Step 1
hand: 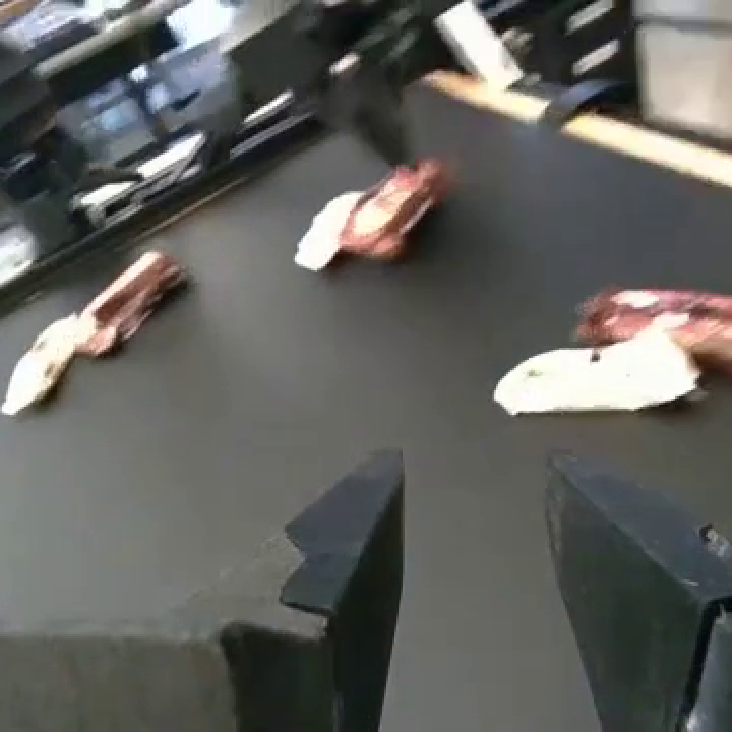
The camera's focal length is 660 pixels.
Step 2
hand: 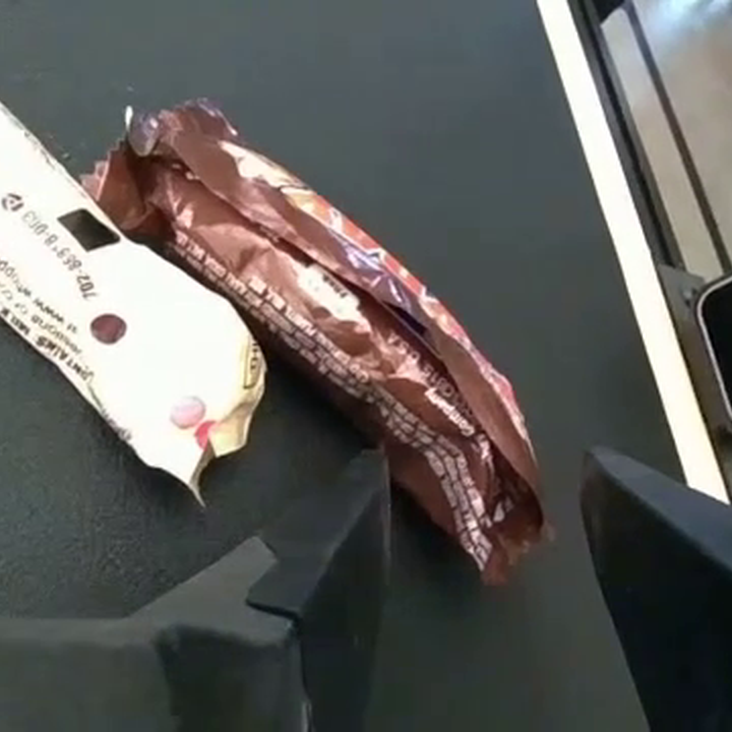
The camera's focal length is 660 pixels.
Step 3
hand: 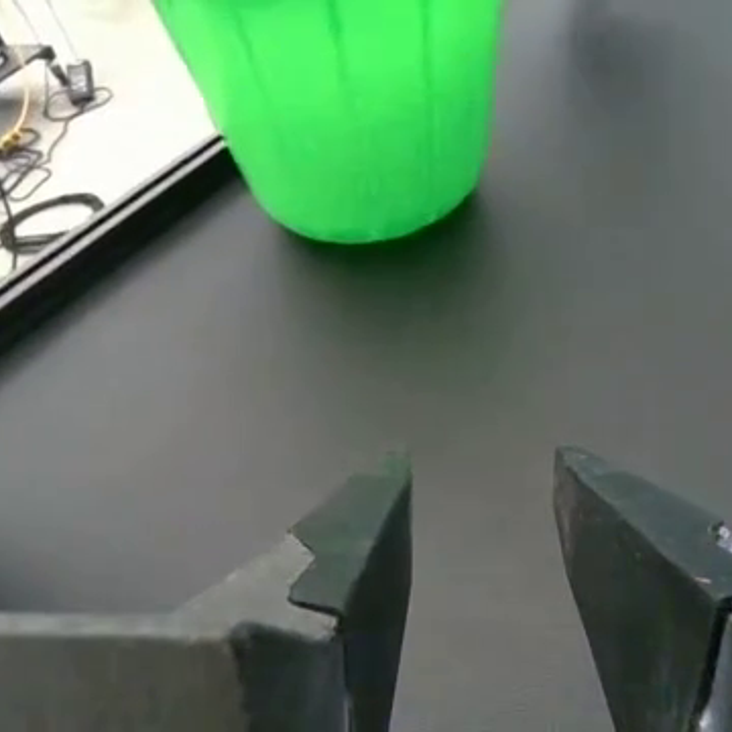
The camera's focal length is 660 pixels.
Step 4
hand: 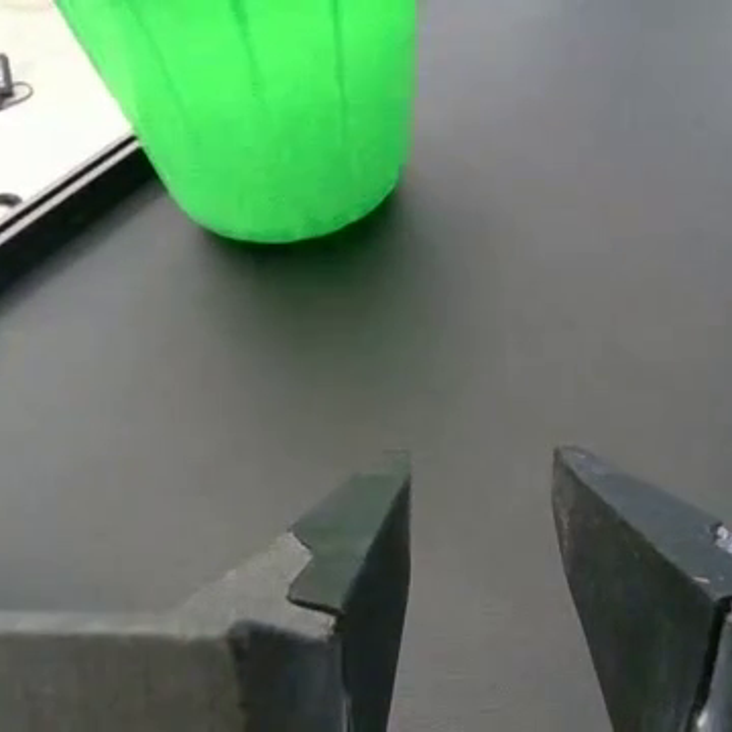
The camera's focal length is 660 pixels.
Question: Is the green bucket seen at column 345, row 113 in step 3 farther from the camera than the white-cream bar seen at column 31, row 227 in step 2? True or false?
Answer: true

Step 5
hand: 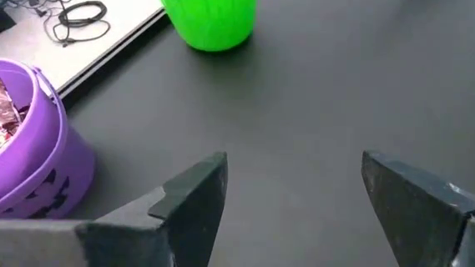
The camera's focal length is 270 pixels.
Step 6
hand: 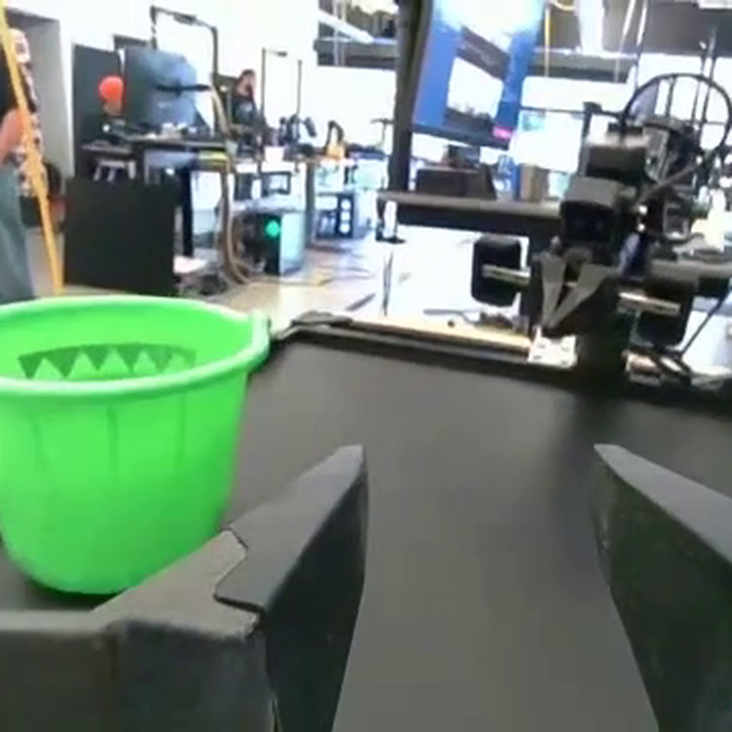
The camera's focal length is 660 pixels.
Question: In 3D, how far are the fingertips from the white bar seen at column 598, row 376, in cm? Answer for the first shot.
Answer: 16.3

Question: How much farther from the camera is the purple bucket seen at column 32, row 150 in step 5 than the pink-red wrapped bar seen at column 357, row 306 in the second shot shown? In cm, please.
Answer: 11.0

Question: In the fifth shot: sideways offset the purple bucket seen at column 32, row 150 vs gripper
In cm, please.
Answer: 19.7 to the left

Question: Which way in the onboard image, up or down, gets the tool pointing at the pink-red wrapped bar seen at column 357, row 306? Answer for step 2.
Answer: up

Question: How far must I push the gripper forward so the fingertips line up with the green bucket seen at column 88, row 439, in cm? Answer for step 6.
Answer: 17.4

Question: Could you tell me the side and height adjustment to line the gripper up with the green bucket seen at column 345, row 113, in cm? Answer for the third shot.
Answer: 3.9 to the left, then 6.3 up

